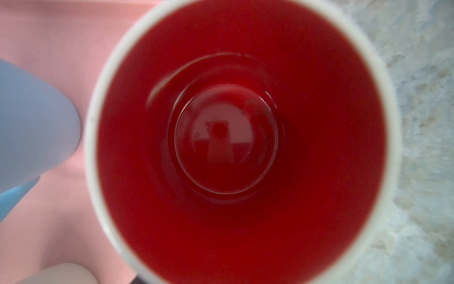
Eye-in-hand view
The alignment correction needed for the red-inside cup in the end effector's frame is 0.7 inches to the right and 1.6 inches up.
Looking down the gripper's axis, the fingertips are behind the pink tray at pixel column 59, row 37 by 3.2 inches.
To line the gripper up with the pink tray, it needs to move 4.9 inches to the left.
